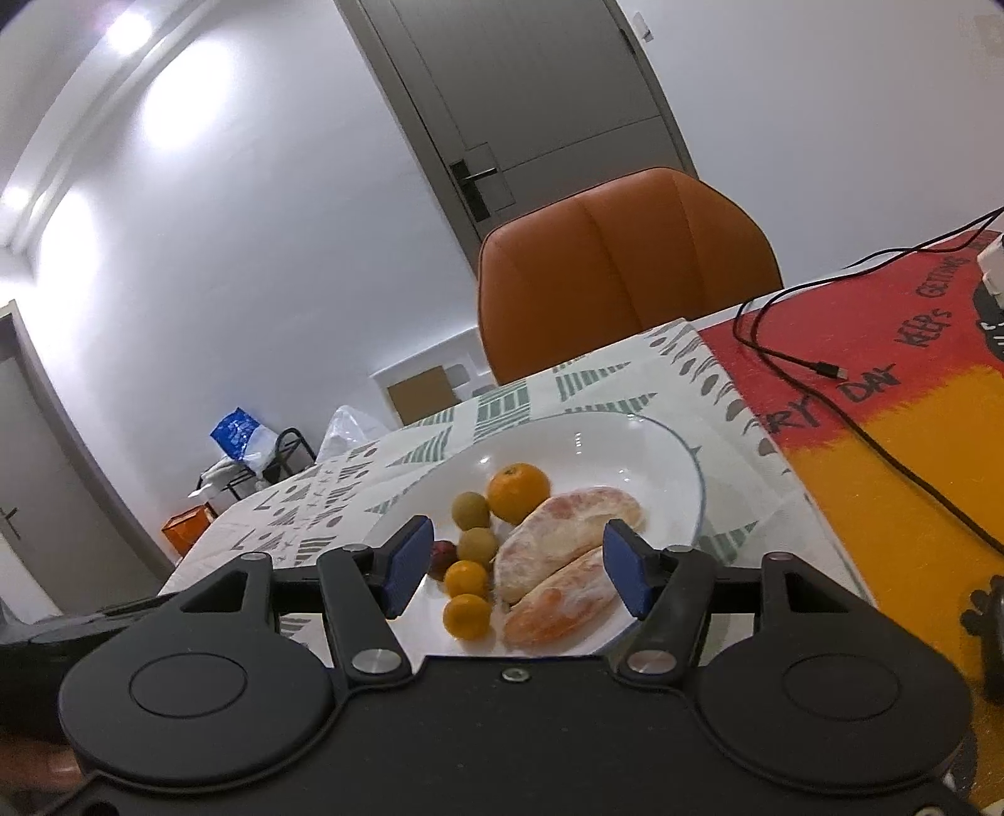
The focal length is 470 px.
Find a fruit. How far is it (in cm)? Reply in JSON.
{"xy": [518, 488], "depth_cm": 27.3}
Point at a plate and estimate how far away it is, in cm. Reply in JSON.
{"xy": [635, 454], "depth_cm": 26.0}
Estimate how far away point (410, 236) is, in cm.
155.4
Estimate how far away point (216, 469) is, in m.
1.795
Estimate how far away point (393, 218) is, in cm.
152.4
